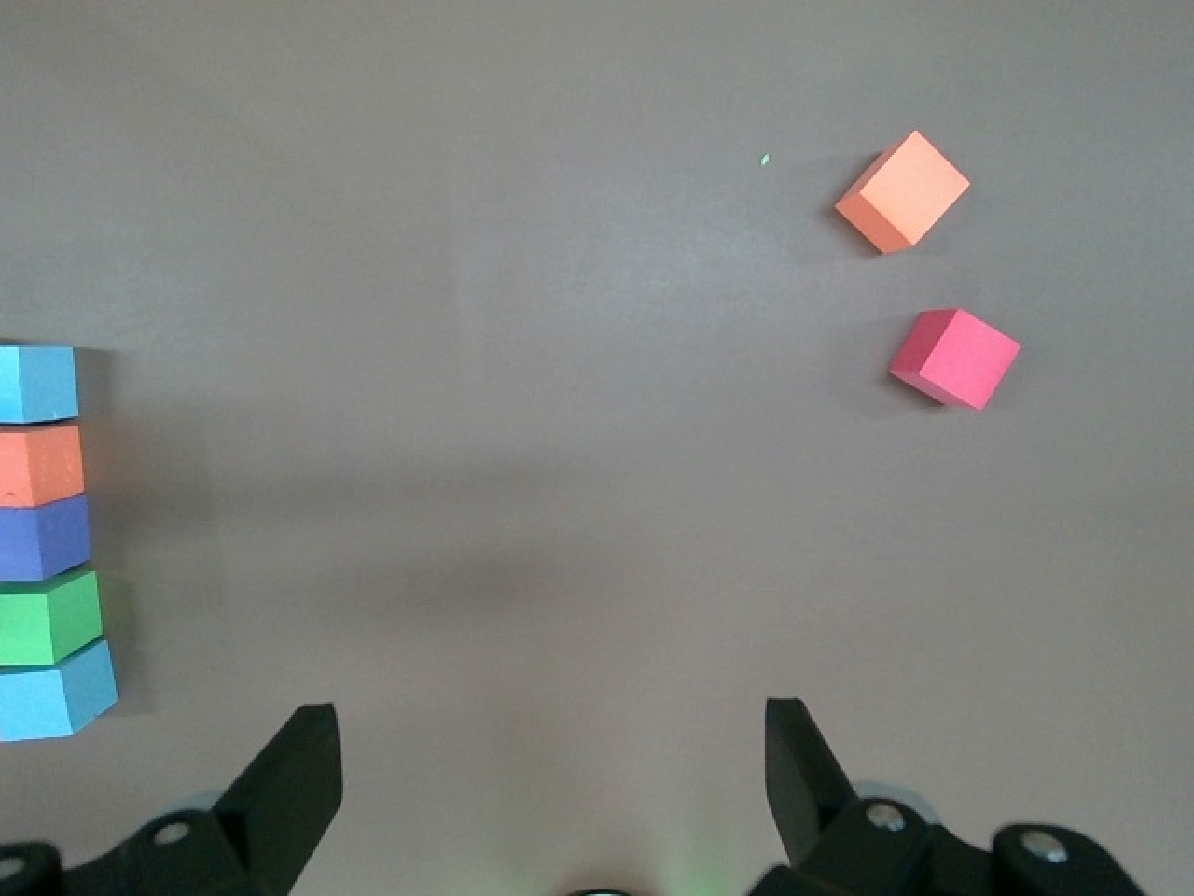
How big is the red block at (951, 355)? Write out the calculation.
Physical size ≈ 8.0 cm
Edges: (911, 332), (998, 383)
Size in the image = √((998 - 911)² + (383 - 332)²) = 101 px
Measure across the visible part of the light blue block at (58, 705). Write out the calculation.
Physical size ≈ 5.8 cm
Edges: (46, 668), (67, 733)
Size in the image = √((67 - 46)² + (733 - 668)²) = 68 px
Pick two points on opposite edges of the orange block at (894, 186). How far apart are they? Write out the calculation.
Physical size ≈ 6.5 cm
Edges: (873, 165), (932, 224)
Size in the image = √((932 - 873)² + (224 - 165)²) = 83 px
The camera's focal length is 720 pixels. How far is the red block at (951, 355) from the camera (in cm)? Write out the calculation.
Distance = focal length × physical size / size in the image = 720 × 8.0 / 101 = 57.0 cm
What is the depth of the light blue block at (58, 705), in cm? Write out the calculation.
Distance = focal length × physical size / size in the image = 720 × 5.8 / 68 = 61.4 cm
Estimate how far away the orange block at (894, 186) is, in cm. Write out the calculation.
Distance = focal length × physical size / size in the image = 720 × 6.5 / 83 = 56.4 cm
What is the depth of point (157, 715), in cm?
66.1
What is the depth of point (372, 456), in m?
0.63
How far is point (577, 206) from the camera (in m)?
0.60
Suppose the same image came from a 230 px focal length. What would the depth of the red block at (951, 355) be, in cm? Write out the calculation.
Distance = focal length × physical size / size in the image = 230 × 8.0 / 101 = 18.2 cm
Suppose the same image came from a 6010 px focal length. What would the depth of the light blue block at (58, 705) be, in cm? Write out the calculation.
Distance = focal length × physical size / size in the image = 6010 × 5.8 / 68 = 512.6 cm
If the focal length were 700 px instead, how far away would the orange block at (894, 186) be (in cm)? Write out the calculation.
Distance = focal length × physical size / size in the image = 700 × 6.5 / 83 = 54.8 cm
